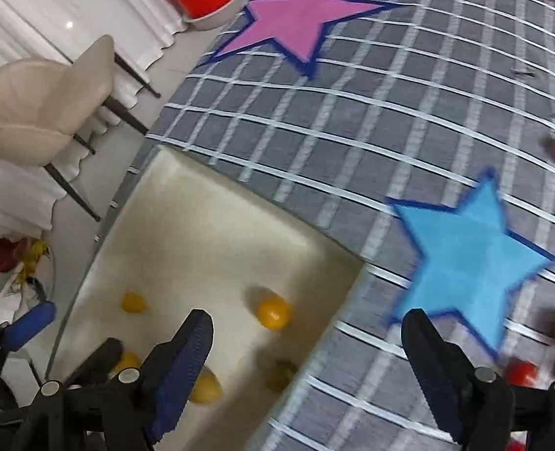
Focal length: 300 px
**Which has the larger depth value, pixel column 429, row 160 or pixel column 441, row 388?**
Pixel column 429, row 160 is the more distant one.

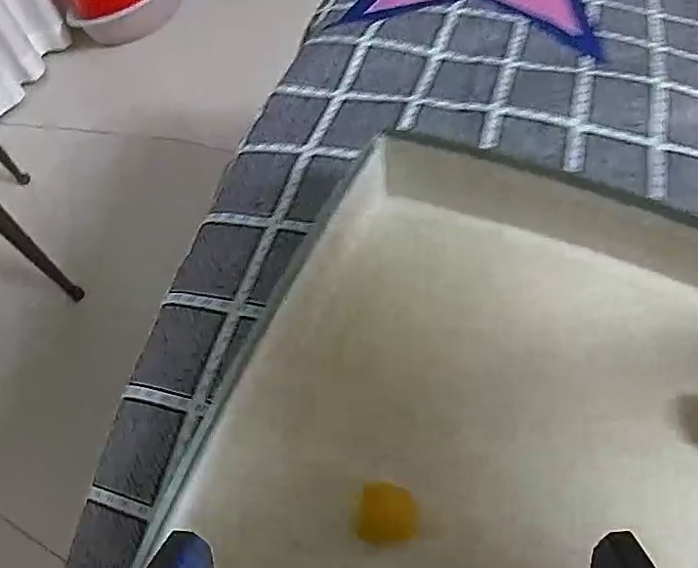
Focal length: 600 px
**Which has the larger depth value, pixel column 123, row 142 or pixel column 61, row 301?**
Pixel column 123, row 142 is the more distant one.

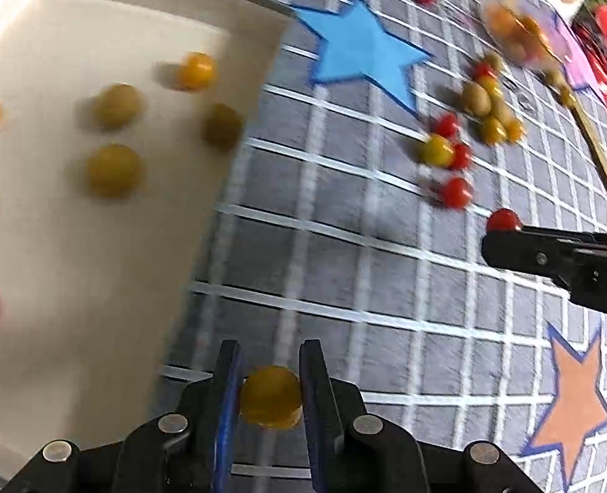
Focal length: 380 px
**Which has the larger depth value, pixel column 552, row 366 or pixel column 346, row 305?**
Pixel column 552, row 366 is the more distant one.

